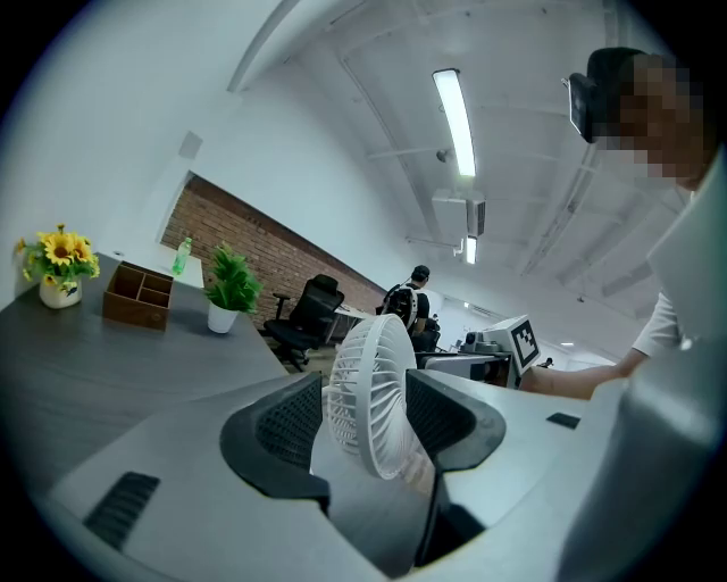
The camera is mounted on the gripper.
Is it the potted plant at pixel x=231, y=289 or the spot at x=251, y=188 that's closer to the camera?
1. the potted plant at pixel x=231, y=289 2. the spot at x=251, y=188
1

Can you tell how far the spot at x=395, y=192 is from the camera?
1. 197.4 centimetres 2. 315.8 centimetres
2

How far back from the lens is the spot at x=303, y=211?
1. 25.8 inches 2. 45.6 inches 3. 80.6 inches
3

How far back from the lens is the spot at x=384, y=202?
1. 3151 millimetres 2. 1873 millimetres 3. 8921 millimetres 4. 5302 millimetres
1

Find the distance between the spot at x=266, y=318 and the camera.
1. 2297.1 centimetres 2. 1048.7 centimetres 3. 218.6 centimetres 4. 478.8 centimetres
3

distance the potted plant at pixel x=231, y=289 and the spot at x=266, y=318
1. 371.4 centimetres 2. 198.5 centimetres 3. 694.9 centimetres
2

